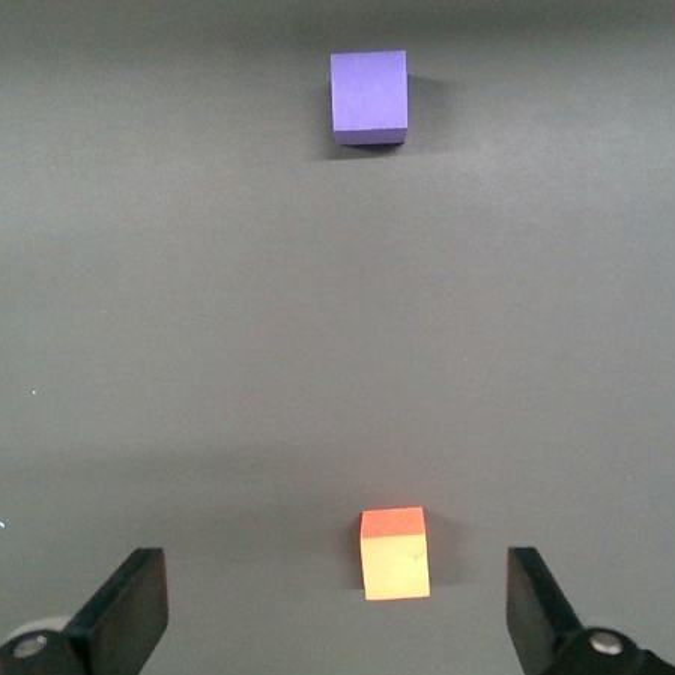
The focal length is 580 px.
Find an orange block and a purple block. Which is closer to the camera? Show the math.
Orange block: at (391, 532), depth ≈ 53.9 cm
Purple block: at (370, 105), depth ≈ 47.2 cm
Compare the depths: 47.2 < 53.9
Closer: purple block
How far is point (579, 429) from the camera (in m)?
0.565
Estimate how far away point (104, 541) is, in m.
0.606
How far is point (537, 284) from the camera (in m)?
0.543
